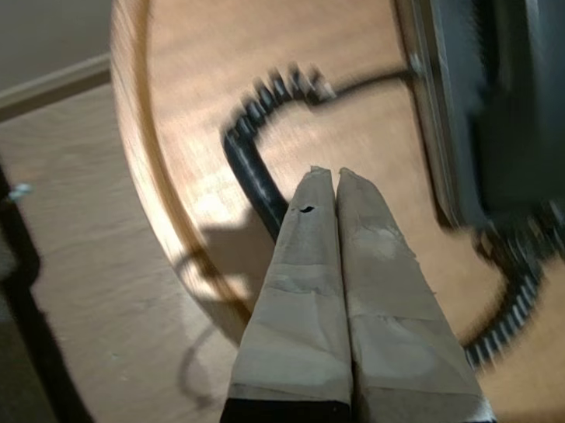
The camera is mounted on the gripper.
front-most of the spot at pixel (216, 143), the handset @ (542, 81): the handset @ (542, 81)
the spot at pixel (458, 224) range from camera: 23 centimetres
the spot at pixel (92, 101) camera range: 83 centimetres
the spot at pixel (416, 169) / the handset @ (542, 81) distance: 9 centimetres
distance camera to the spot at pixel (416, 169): 26 centimetres
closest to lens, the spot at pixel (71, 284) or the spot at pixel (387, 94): the spot at pixel (387, 94)
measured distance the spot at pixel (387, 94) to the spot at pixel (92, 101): 68 centimetres
